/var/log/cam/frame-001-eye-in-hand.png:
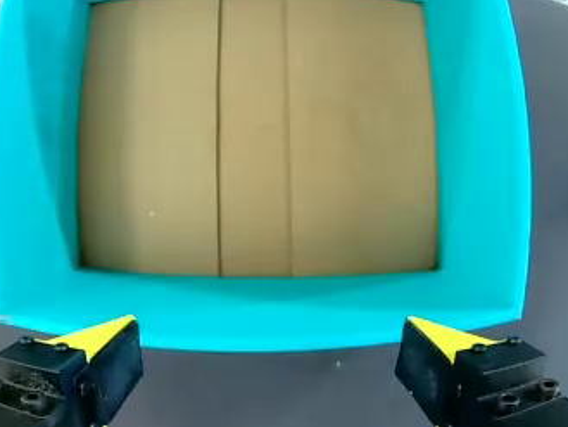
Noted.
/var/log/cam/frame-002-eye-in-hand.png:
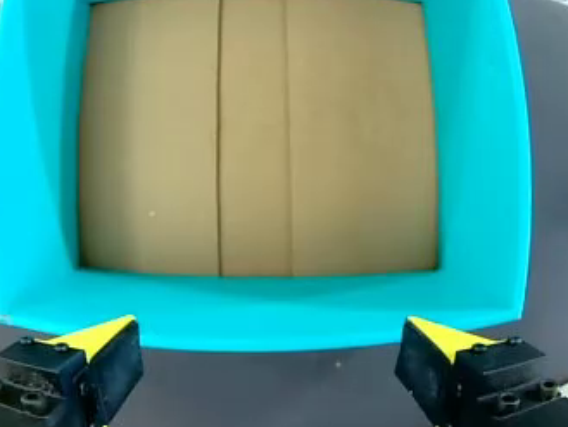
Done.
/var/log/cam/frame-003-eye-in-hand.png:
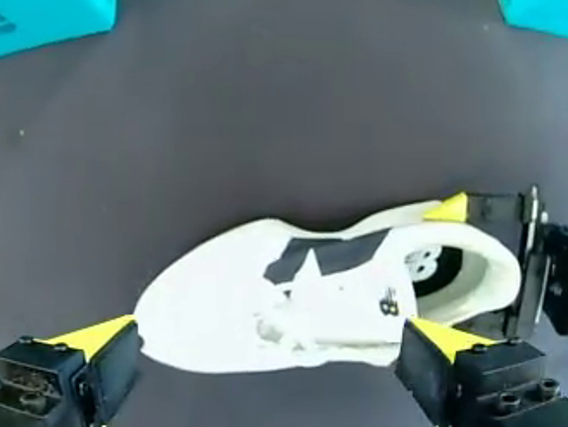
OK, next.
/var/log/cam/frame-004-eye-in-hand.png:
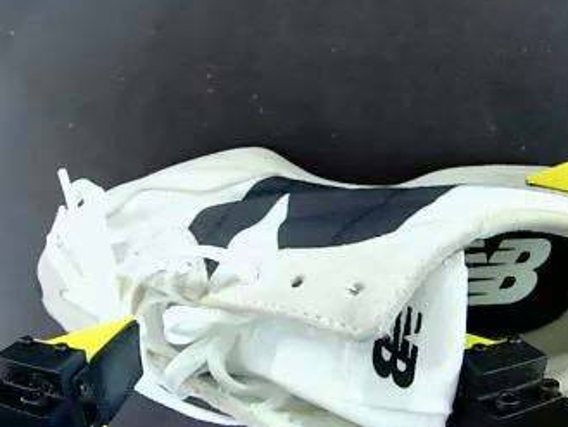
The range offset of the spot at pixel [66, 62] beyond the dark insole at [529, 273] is 8.0 centimetres.
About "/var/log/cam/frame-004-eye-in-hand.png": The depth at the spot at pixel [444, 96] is 16.4 centimetres.
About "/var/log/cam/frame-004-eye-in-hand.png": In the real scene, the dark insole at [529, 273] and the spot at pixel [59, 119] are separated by 29.0 centimetres, point to point.
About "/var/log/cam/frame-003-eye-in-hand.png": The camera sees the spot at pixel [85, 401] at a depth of 7.6 centimetres.
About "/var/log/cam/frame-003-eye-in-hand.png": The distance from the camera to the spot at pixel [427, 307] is 28.0 centimetres.
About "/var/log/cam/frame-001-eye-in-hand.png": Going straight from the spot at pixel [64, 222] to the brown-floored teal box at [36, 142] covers 8.3 centimetres.
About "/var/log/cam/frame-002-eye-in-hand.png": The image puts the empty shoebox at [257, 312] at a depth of 25.1 centimetres.
